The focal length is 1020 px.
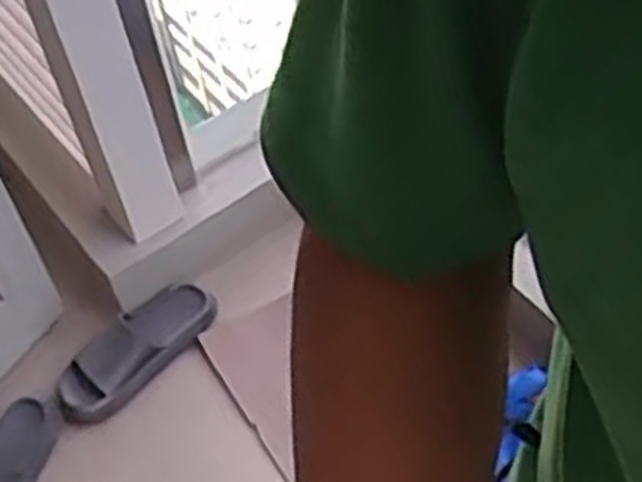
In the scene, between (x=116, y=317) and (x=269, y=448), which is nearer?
(x=269, y=448)

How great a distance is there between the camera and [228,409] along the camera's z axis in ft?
5.014

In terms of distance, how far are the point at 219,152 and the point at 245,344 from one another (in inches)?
12.29

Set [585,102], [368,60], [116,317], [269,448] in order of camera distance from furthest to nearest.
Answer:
[116,317]
[269,448]
[368,60]
[585,102]

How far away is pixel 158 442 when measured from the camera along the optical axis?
151.3cm

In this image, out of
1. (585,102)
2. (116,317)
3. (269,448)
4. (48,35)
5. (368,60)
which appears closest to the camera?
(585,102)

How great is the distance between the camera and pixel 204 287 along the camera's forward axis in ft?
5.261

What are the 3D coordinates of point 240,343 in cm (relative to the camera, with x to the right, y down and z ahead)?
(-12.4, 15.8, 158.5)

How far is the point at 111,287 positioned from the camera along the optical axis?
5.183 ft

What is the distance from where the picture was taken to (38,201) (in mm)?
1554

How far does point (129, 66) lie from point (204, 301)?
37.0cm

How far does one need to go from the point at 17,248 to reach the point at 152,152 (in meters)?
0.243

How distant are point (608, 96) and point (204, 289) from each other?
1.406 meters

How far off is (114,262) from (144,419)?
0.243m

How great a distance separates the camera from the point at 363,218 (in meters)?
0.366

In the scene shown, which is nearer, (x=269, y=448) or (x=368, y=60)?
(x=368, y=60)

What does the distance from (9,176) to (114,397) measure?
356 mm

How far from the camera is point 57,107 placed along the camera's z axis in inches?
62.94

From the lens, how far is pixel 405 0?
0.958ft

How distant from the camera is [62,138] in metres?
1.642

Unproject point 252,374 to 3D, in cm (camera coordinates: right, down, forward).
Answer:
(-10.4, 20.3, 155.7)

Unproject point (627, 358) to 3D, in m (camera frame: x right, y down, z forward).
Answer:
(0.081, 0.031, 0.265)
